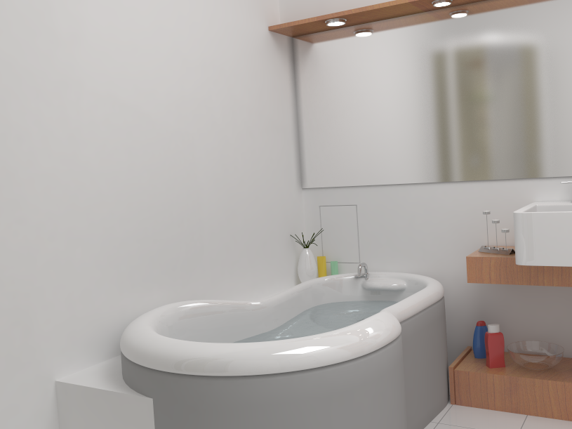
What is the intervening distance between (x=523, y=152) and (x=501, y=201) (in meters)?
0.26

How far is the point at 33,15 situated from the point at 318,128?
1.84 metres

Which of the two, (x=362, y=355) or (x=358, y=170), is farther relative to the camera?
(x=358, y=170)

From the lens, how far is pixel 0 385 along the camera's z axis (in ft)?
6.47

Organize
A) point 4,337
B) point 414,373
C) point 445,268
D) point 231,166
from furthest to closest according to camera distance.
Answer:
1. point 445,268
2. point 231,166
3. point 414,373
4. point 4,337

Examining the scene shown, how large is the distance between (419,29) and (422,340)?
1.60 metres

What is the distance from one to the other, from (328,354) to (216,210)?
50.4 inches

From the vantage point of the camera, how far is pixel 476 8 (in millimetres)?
3082

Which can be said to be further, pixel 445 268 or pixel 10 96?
pixel 445 268

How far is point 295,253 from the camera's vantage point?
11.8 feet

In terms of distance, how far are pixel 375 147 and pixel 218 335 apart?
55.2 inches

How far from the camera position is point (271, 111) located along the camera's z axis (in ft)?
11.2

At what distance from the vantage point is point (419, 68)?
3257mm

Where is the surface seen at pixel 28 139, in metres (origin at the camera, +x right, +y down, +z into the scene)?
(-0.86, -0.25, 2.07)

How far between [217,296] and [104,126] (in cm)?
101

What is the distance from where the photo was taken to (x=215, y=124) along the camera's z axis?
9.73 feet

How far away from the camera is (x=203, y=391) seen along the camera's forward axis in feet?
5.98

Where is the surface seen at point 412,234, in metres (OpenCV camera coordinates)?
(0.68, 0.11, 3.38)

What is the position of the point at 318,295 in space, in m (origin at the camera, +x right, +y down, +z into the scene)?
(0.17, 0.43, 3.30)

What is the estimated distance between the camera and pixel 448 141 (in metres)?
3.22

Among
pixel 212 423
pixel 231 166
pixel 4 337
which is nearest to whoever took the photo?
pixel 212 423

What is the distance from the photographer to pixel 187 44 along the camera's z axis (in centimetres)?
279
